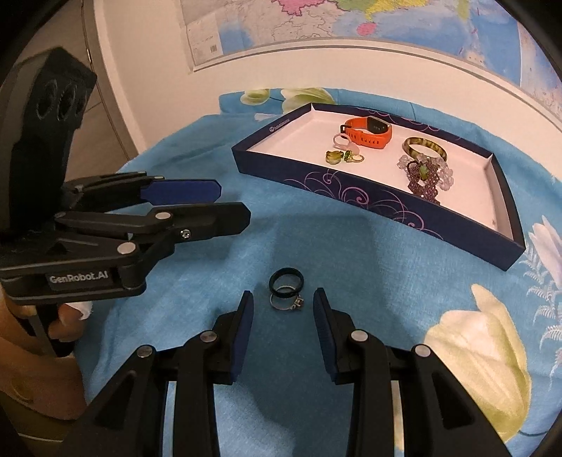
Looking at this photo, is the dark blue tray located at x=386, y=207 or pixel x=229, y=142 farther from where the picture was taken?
Pixel x=229, y=142, by depth.
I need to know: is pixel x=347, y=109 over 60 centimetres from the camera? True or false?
false
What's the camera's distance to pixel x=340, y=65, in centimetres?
Roughly 28.3 centimetres from the viewpoint.
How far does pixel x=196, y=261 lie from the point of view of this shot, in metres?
0.160 metres from the camera.
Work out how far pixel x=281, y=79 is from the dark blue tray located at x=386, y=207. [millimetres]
Just about 396 millimetres.
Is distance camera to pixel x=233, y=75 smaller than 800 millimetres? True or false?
true
